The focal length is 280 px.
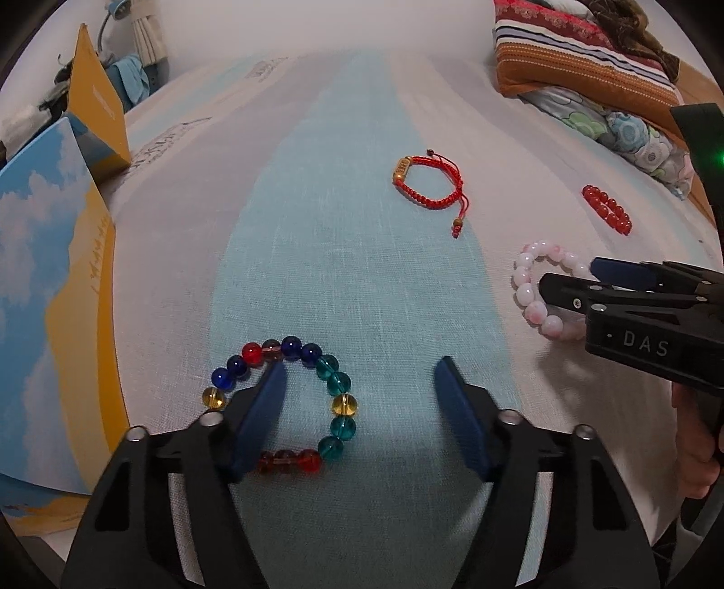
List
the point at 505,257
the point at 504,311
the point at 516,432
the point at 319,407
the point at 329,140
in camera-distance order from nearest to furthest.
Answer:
1. the point at 516,432
2. the point at 319,407
3. the point at 504,311
4. the point at 505,257
5. the point at 329,140

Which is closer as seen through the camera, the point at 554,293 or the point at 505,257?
the point at 554,293

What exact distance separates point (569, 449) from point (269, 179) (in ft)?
0.773

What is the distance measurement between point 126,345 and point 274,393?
10.1 centimetres

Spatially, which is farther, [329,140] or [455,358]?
[329,140]

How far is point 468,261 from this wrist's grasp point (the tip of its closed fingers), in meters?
0.084

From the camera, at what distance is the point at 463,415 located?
8.0 centimetres

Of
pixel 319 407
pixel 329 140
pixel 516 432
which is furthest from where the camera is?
pixel 329 140

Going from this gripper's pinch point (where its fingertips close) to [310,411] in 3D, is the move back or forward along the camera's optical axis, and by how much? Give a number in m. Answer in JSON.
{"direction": "back", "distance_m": 0.027}

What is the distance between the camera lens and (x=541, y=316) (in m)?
0.123

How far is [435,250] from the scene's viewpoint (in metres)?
0.150

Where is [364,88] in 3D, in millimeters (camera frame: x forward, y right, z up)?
(437, 9, 414)

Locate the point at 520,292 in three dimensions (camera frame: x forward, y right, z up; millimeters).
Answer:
(132, 87, 3)

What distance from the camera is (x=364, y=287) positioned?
136 millimetres

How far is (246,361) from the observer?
4.32 inches

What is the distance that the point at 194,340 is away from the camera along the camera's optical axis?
117mm

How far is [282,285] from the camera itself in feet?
0.446

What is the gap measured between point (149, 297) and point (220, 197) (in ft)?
0.309

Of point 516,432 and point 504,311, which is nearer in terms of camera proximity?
point 516,432

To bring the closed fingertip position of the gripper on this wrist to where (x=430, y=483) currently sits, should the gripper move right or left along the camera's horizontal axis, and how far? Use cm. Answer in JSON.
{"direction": "right", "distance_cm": 2.7}

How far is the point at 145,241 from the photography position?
0.518 ft

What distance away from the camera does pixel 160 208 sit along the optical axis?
0.592 feet

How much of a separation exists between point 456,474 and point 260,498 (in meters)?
0.076

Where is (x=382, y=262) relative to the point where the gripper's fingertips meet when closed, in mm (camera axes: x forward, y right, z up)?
(14, 12, 53)

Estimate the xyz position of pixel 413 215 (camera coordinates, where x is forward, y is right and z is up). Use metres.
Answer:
(0.167, 0.034, 0.051)

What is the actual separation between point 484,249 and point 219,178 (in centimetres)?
21.5

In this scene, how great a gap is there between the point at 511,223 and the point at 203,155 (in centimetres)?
30.5
